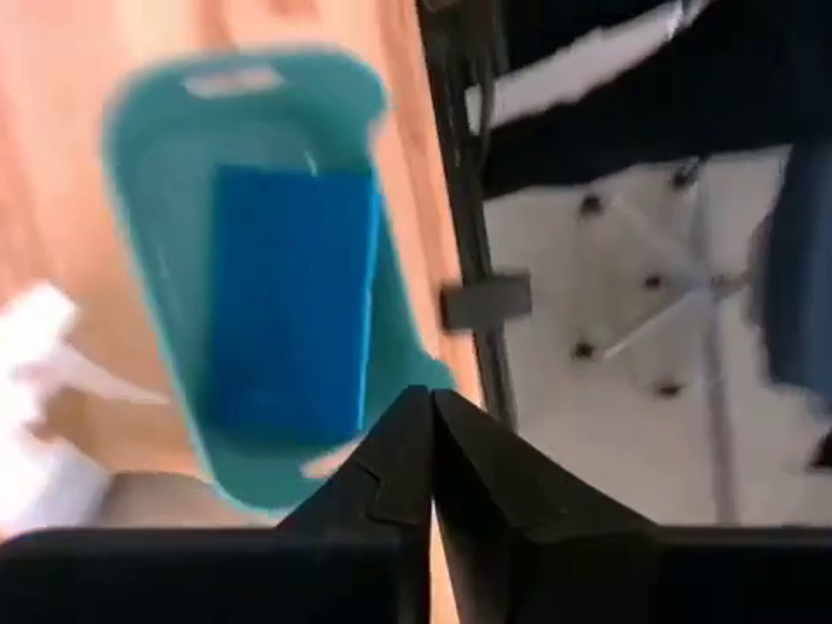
Input: What's the camera's distance to the blue sponge?
A) 73.5 cm
B) 23.0 cm
C) 12.9 cm
D) 41.1 cm
Output: B) 23.0 cm
Input: What's the grasp width for the blue sponge?
A) 37.1 cm
B) 20.9 cm
C) 11.8 cm
D) 6.6 cm
Output: D) 6.6 cm
Input: Depth reading at the small green tub?
A) 22.2 cm
B) 12.6 cm
Output: A) 22.2 cm
Input: Measure the blue sponge for me, longest side.
A) 11.0 cm
B) 5.2 cm
Output: A) 11.0 cm
